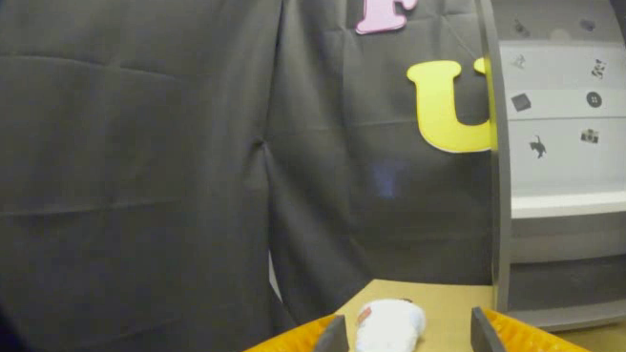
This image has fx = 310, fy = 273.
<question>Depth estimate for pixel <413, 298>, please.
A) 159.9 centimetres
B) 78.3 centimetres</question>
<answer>B) 78.3 centimetres</answer>
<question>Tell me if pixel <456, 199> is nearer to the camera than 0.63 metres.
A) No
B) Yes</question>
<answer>A) No</answer>
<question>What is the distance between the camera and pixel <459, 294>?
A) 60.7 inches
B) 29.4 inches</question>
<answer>B) 29.4 inches</answer>
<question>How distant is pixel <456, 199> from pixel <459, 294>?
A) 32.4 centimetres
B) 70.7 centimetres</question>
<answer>A) 32.4 centimetres</answer>
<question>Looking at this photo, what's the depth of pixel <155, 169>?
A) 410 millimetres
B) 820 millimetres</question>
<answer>B) 820 millimetres</answer>
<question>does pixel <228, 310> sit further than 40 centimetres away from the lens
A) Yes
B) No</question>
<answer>A) Yes</answer>
